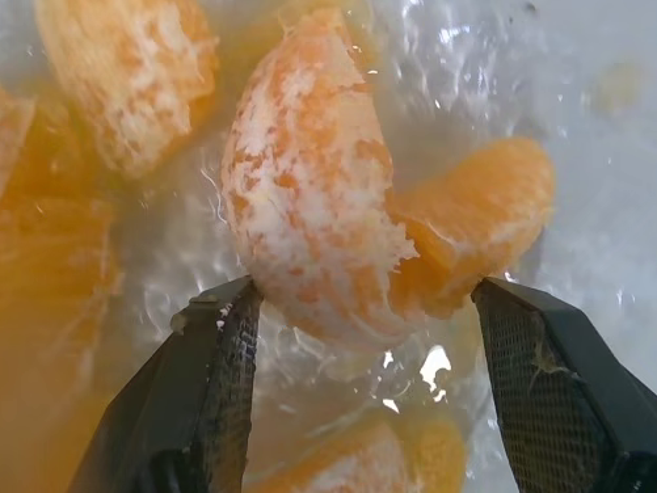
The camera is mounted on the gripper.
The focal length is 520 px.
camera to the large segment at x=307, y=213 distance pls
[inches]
Approximately 3.3 inches
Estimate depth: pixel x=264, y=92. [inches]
Approximately 3.5 inches
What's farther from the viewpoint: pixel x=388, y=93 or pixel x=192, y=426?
Pixel x=388, y=93
